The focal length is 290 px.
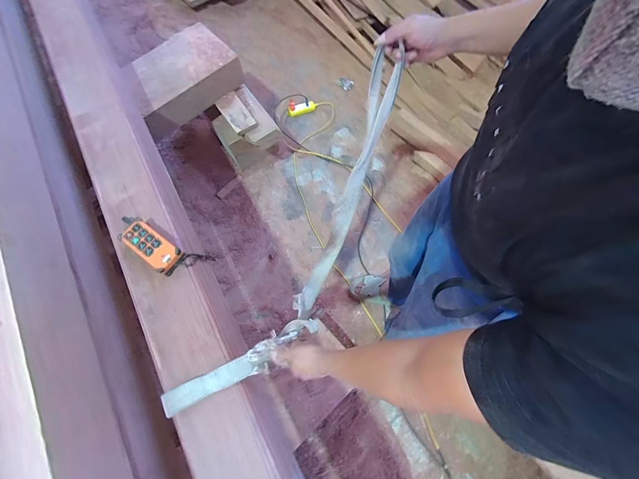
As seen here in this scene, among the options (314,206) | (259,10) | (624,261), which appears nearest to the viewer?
(624,261)

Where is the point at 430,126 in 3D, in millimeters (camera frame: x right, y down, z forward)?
(640, -654, 1671)

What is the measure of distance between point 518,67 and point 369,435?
1.38 meters

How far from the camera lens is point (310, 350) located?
0.62 metres

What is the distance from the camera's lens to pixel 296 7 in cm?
223.7

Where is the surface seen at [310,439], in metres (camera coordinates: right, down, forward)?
(-0.036, 0.827, 1.198)

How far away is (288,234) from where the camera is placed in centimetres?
152.0

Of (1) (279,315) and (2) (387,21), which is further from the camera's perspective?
(2) (387,21)

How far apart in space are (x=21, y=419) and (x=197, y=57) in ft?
4.43

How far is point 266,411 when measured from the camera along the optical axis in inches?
43.27

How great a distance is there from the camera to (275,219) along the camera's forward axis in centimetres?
155.3

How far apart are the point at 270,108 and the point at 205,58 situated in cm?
65.4

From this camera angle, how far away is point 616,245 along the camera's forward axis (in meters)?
0.16

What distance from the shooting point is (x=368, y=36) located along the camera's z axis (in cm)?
203.5

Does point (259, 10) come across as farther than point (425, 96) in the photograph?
Yes

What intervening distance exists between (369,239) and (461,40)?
1.05 meters

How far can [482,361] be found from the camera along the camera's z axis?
0.802 feet

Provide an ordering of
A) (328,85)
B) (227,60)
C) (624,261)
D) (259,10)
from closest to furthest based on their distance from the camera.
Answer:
(624,261) → (227,60) → (328,85) → (259,10)

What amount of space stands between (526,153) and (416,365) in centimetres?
27.1

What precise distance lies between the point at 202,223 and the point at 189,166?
1.218ft

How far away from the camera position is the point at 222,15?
2.12 m

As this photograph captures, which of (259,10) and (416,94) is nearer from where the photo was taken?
(416,94)

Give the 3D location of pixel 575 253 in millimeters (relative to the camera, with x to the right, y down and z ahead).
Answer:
(159, 9, 179)
